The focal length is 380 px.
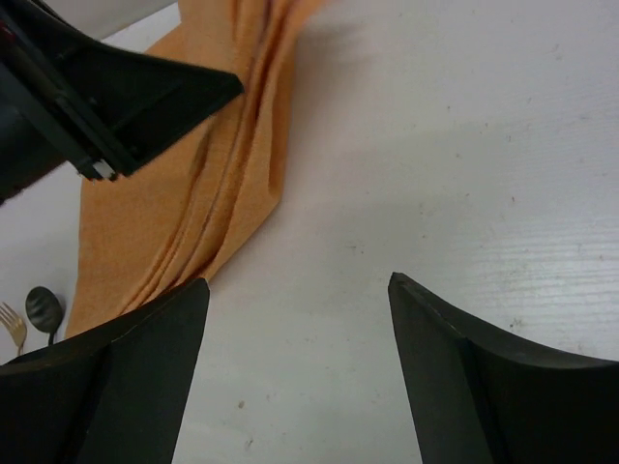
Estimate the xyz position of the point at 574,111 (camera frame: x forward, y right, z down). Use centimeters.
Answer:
(23.9, 16.6, -7.8)

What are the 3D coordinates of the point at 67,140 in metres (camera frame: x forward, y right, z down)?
(0.187, -0.121, -0.047)

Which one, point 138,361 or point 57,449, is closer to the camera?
point 57,449

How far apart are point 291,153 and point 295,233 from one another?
75 mm

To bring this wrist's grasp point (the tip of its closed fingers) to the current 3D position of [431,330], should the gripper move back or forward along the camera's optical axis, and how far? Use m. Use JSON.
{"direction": "back", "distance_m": 0.051}

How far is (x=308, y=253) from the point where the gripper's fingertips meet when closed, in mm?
150

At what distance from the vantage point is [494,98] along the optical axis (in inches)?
10.46

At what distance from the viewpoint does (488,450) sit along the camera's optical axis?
7.1cm

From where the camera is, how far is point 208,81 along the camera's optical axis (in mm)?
218

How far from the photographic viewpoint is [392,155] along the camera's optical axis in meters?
0.290

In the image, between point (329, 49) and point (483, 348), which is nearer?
point (483, 348)

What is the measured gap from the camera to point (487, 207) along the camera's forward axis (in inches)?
9.71

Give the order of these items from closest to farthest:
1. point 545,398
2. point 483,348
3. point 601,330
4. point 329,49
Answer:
point 545,398 < point 483,348 < point 601,330 < point 329,49

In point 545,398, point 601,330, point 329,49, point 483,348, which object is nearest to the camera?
point 545,398

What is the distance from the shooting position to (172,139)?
21.5cm

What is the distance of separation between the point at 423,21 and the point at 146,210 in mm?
311

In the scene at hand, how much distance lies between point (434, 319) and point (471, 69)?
249 mm

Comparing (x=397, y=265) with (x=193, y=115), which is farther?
(x=397, y=265)

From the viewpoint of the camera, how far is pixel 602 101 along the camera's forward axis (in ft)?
0.764

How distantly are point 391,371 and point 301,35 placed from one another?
31.5cm

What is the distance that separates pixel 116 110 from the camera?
202 millimetres

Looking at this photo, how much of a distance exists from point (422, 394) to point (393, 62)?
0.924 feet

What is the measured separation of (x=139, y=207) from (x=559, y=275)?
370mm

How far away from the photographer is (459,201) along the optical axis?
256 millimetres

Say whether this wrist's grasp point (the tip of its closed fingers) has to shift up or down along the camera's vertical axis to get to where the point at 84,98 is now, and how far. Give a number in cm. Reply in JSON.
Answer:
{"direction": "up", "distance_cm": 8.8}

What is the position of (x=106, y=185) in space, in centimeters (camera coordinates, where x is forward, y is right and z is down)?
(42.6, -22.9, -5.6)

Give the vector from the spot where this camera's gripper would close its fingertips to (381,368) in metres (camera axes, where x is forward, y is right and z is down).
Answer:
(0.098, 0.051, 0.068)
